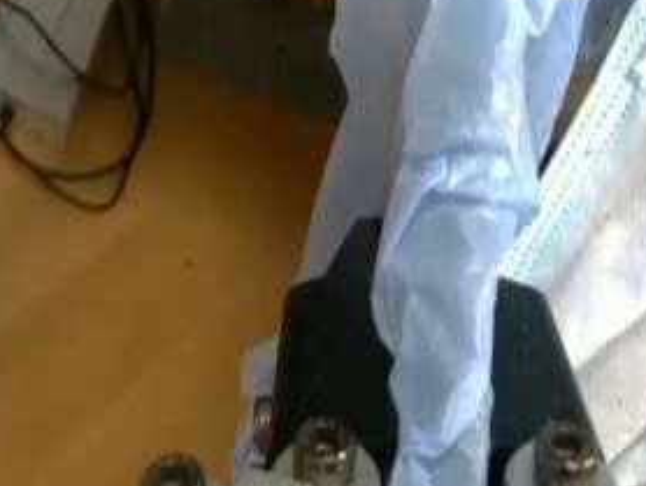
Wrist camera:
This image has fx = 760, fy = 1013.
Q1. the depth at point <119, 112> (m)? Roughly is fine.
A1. 1.04m

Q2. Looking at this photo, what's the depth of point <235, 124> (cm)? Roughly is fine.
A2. 112cm

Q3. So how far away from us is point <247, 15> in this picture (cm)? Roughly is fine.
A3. 110cm

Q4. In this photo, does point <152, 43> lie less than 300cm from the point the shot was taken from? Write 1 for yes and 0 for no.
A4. 1

